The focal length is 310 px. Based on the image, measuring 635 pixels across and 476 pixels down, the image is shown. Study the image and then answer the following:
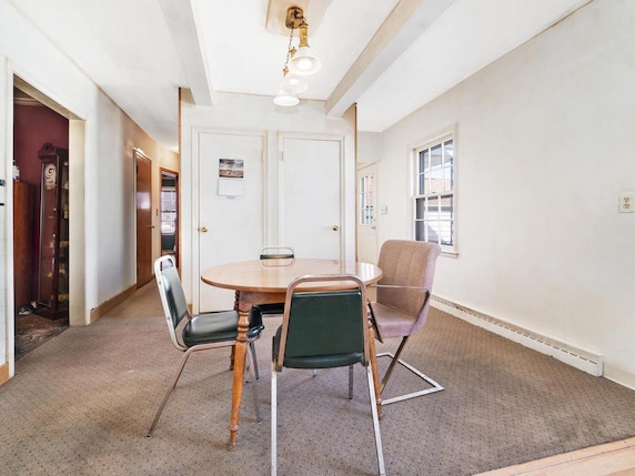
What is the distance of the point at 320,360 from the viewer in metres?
1.24

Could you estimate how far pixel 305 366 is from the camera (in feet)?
4.06

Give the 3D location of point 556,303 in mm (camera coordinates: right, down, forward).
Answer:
(1817, 499, 2426)

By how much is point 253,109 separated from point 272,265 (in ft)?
7.54

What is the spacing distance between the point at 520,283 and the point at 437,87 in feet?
7.26

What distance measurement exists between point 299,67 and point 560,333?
2.69 m

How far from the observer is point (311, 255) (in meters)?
3.76

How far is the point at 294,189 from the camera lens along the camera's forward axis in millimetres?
3657

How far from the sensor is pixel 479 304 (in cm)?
319

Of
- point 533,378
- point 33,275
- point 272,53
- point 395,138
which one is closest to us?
point 533,378

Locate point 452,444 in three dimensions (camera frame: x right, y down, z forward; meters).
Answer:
(0.62, 0.95, 1.45)

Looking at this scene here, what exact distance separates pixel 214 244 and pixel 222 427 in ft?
7.33

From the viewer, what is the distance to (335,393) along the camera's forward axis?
187 cm

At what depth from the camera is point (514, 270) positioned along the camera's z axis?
2776 mm

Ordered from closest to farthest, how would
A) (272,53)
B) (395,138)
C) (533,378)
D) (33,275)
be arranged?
1. (533,378)
2. (272,53)
3. (33,275)
4. (395,138)

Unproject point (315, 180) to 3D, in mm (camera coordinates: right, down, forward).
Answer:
(-30, -701, 3719)

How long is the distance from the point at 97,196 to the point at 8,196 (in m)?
1.32

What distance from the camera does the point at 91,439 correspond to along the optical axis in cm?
141

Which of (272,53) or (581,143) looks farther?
(272,53)

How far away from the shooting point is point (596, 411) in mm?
1734

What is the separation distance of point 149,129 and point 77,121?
1.80m

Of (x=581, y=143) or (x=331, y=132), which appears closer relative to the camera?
(x=581, y=143)
